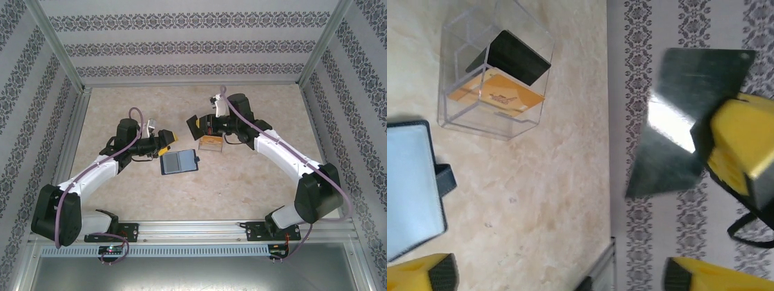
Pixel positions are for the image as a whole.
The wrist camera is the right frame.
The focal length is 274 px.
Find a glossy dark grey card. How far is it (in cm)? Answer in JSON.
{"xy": [680, 125], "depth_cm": 14.9}
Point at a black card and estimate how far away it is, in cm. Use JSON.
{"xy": [514, 56], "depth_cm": 26.5}
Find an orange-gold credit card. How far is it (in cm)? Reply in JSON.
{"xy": [496, 93], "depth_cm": 27.0}
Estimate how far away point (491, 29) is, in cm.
31.1
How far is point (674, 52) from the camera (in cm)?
13.5
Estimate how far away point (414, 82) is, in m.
0.227
